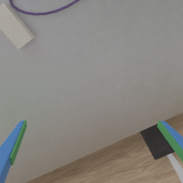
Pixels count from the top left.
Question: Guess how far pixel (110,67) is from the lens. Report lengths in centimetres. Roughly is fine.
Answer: around 42 centimetres

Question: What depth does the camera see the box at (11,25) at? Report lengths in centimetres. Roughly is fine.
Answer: around 34 centimetres

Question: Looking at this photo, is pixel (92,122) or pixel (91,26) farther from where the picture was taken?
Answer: pixel (92,122)

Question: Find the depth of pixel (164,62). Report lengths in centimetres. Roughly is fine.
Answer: around 43 centimetres

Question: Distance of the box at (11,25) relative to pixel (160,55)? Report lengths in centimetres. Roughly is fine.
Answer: around 32 centimetres

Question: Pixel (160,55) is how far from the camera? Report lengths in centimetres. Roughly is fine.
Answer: around 42 centimetres

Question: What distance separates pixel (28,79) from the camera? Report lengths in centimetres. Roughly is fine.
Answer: around 41 centimetres

